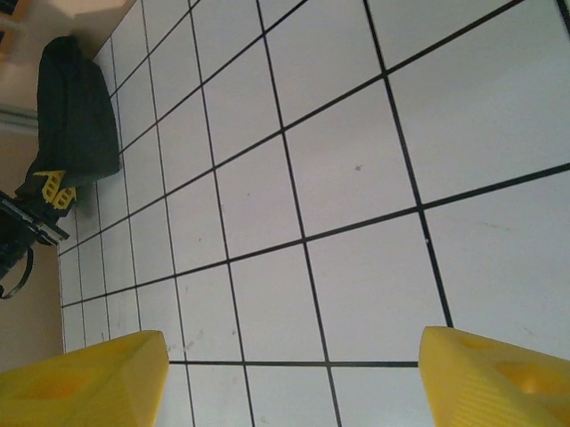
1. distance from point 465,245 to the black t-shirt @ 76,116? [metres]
Roughly 0.565 metres.
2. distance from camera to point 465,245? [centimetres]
Roughly 21.4 centimetres.
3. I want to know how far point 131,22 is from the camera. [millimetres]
Roughly 508 millimetres.
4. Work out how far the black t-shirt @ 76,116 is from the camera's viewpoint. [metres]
Roughly 0.536 metres.
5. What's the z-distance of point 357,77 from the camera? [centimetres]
Roughly 26.5 centimetres.
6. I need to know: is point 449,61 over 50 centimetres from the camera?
No.
